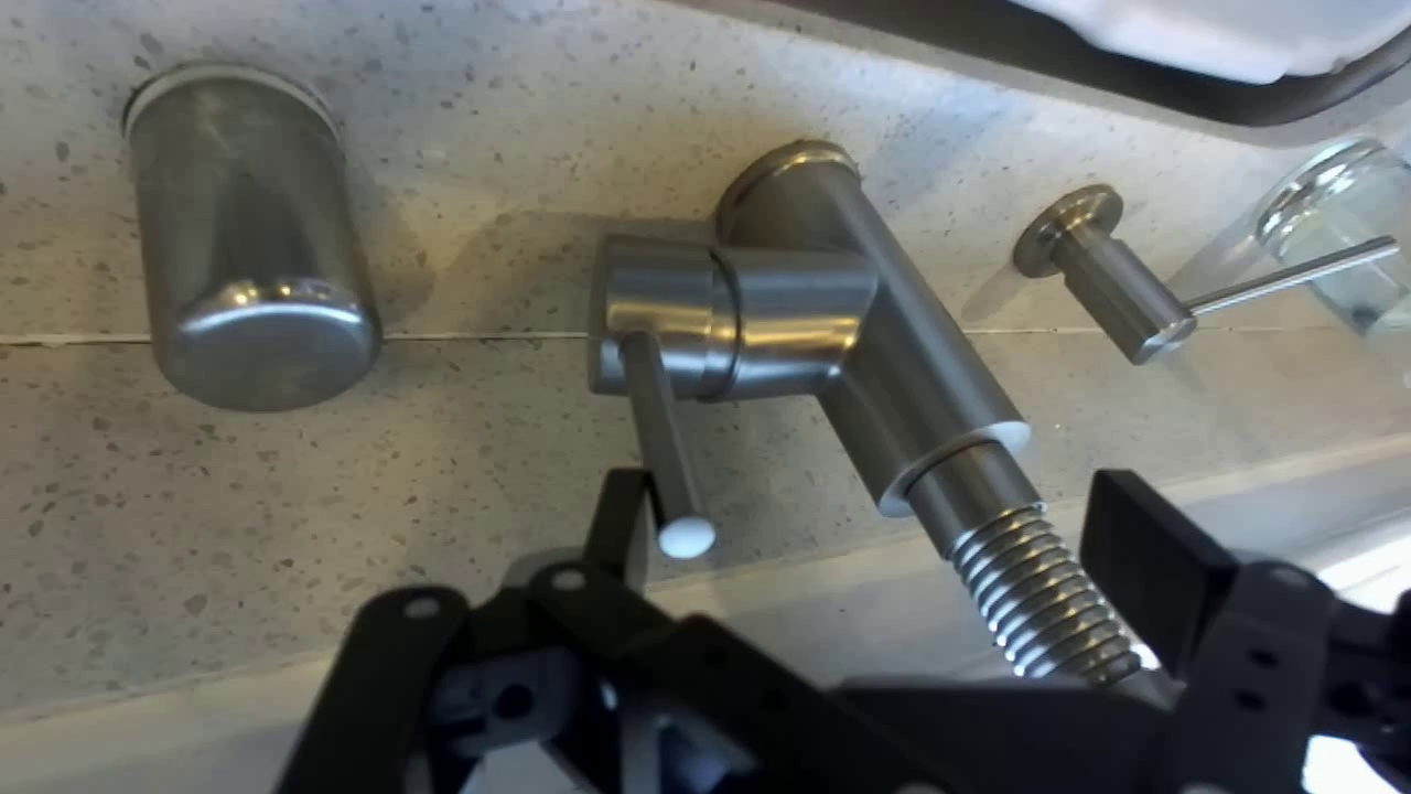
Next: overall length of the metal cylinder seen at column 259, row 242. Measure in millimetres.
Estimated 77 millimetres.
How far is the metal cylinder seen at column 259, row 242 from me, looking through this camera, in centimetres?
It's 16.0 centimetres away.
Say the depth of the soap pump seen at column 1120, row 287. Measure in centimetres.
It's about 34.1 centimetres away.
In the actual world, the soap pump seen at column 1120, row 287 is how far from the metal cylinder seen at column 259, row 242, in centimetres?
About 31.9 centimetres, straight-line.
